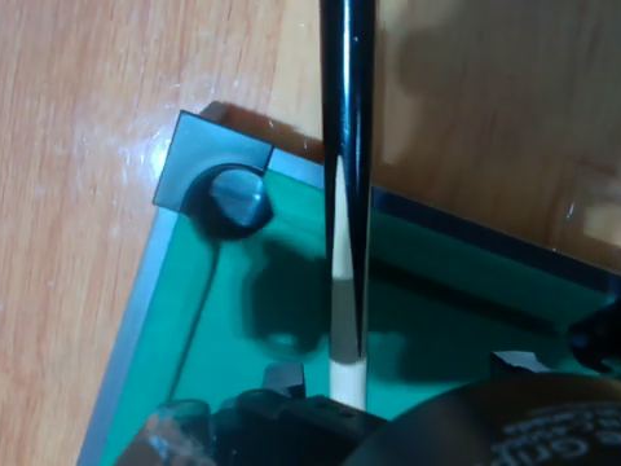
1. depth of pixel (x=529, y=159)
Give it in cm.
30.8 cm.
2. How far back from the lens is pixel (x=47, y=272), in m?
0.307 m.
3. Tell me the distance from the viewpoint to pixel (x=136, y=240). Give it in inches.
12.1 in.
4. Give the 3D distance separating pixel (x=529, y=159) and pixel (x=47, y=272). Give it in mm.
260 mm.
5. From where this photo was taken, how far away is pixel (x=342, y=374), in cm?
24.0 cm.
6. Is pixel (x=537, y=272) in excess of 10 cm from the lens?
Yes.
